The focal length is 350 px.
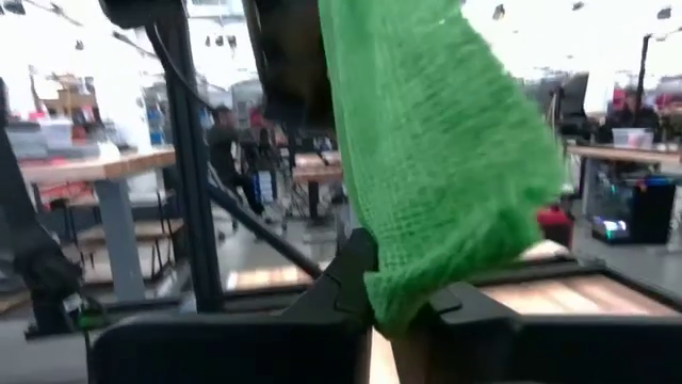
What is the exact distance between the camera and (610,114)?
338.8cm

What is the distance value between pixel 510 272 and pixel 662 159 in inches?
111.56

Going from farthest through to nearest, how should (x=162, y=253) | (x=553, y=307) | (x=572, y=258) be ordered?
1. (x=162, y=253)
2. (x=572, y=258)
3. (x=553, y=307)

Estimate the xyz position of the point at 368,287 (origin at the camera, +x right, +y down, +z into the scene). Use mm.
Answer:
(6, 20, 72)

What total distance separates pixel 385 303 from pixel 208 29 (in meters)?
4.31

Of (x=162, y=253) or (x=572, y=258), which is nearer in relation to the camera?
(x=572, y=258)

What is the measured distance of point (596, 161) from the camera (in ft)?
10.57

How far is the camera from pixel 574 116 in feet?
11.54

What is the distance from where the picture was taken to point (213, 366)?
0.04 m

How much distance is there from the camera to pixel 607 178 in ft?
9.96

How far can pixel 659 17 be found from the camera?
3.60m

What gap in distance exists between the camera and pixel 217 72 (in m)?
3.79

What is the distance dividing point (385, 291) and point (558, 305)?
0.62 meters

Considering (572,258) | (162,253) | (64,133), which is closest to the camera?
(572,258)

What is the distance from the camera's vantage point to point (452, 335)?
0.06m

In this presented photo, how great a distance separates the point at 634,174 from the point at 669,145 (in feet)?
1.17

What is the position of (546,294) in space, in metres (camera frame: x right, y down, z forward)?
(0.358, 0.184, 0.596)

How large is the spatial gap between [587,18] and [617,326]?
5.13 m

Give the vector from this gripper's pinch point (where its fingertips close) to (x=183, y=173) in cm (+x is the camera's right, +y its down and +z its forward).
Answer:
(-24.8, -4.3, 41.3)

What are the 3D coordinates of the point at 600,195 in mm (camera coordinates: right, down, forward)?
(2392, 60, 3145)

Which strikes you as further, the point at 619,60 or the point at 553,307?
the point at 619,60

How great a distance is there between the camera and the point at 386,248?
0.247 feet

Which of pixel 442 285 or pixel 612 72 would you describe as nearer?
pixel 442 285

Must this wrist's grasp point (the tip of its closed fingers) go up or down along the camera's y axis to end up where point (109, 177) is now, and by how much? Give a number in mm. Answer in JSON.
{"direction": "up", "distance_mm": 53}

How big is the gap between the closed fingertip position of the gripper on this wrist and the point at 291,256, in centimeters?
48.2

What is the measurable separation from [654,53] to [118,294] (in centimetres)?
485.2

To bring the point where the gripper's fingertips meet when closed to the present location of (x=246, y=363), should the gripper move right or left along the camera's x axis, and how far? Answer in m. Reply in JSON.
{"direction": "left", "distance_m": 0.020}
